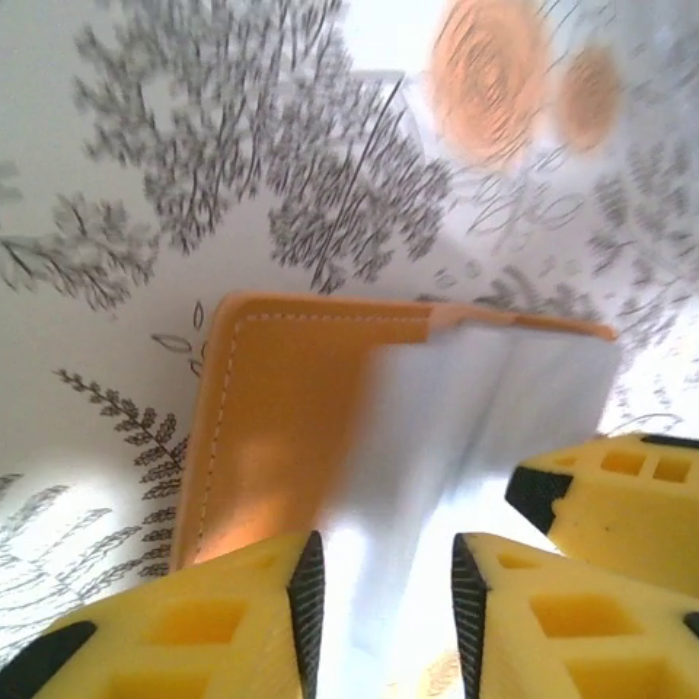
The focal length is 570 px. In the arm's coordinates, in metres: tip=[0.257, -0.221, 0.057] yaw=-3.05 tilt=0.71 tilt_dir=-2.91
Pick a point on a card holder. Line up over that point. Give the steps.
Card holder: pixel (273, 437)
Where the gripper would land: (263, 458)
Error right in the picture ≈ 0.002 m
Error up in the picture ≈ 0.004 m
Picture right, in the arm's axes = (cos(yaw), sin(yaw)) = (cos(-3.05), sin(-3.05)) = (-0.996, -0.091)
Picture up, in the arm's axes = (-sin(yaw), cos(yaw)) = (0.091, -0.996)
Move = error right × picture right + error up × picture up = 0.002 × (-0.996, -0.091) + 0.004 × (0.091, -0.996) = (-0.002, -0.004) m
Target = tip + move = (0.257, -0.221) + (-0.002, -0.004) = (0.255, -0.225) m
Distance to move = √((-0.002)² + (-0.004)²) = 0.004 m
Lined up before moving (within 0.02 m)? 0.004 < 0.02, so yes
